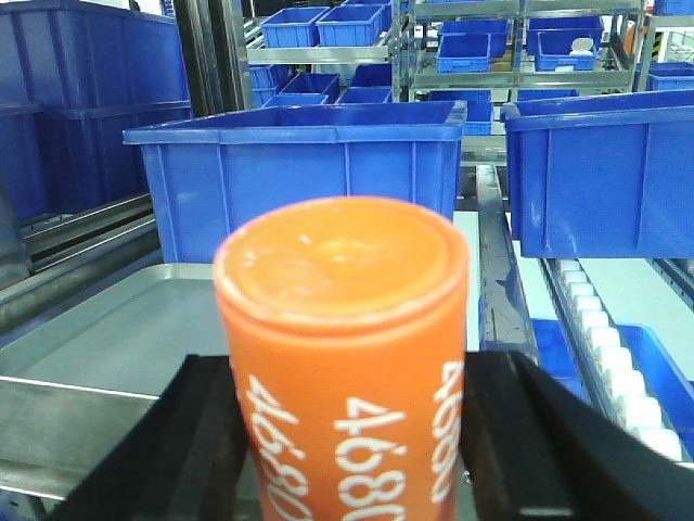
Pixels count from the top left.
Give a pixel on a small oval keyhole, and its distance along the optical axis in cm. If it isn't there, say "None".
None
Quick one: depth of the orange capacitor at (345, 315), in cm? Digits only. If it isn't there, say "None".
7.7
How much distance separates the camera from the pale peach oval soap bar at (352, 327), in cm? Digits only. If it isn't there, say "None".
None
If I drew a straight line from pixel (50, 499) to pixel (586, 189), how long would it be, in cm? Digits only.
58.6
Tell me how far into the scene pixel (502, 474) sits, measured from the camera. (in cm) Digits only.
8.0
